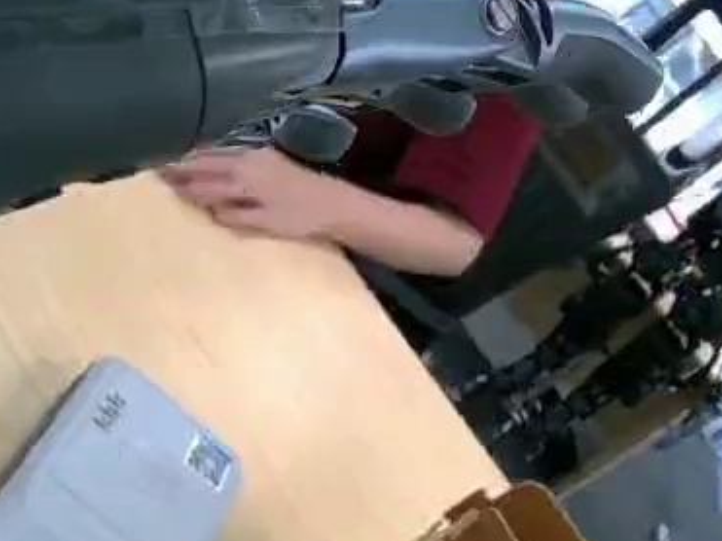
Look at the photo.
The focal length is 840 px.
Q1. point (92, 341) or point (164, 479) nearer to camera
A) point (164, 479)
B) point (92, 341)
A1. A) point (164, 479)

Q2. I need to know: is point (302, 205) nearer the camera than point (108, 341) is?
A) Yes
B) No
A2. B) No

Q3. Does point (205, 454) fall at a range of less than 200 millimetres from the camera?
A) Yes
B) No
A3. B) No

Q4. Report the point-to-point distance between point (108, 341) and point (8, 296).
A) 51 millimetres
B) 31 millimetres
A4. A) 51 millimetres

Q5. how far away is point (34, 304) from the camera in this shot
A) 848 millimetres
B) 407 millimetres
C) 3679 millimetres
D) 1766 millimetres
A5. B) 407 millimetres

